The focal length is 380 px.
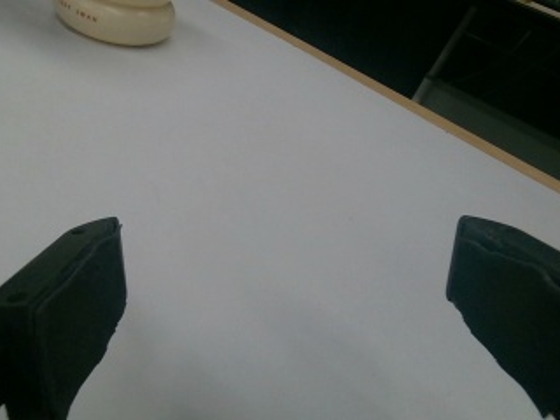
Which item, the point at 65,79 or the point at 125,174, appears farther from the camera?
the point at 65,79

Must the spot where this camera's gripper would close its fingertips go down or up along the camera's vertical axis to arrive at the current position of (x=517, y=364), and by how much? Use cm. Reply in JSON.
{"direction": "down", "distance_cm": 2.4}

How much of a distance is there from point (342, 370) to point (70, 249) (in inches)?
5.08

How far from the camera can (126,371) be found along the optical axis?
13.2 cm

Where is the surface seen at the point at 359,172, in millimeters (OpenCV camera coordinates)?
(59, -28, 292)

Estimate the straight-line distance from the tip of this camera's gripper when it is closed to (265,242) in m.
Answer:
0.09

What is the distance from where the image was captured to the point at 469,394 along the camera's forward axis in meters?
0.18

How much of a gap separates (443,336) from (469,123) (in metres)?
1.64

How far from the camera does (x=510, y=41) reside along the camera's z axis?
1437 mm

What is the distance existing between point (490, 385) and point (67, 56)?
0.34 m

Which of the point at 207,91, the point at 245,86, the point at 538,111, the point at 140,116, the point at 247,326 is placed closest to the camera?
the point at 247,326

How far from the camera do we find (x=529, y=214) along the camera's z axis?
0.33 metres

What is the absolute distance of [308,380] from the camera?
15.5cm

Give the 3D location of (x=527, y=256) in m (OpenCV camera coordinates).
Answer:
(0.047, 0.009, 0.076)

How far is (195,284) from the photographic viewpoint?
0.555 ft

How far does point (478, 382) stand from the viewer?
18.5cm

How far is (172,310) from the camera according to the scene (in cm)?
15.6

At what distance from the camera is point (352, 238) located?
23.1 cm

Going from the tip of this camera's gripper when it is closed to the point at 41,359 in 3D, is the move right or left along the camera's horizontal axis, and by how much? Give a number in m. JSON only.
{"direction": "left", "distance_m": 0.038}

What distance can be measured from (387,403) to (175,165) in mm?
165

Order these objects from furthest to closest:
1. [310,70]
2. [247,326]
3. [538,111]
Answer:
[538,111] > [310,70] > [247,326]

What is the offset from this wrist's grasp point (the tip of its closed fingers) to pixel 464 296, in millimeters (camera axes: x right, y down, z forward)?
(42, 14, -22)

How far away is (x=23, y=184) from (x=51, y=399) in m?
0.15

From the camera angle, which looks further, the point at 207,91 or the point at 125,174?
the point at 207,91

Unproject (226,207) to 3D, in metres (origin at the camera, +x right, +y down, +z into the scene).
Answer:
(-0.030, -0.001, 0.213)

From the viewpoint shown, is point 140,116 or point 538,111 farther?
point 538,111

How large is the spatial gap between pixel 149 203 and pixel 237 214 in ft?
0.16
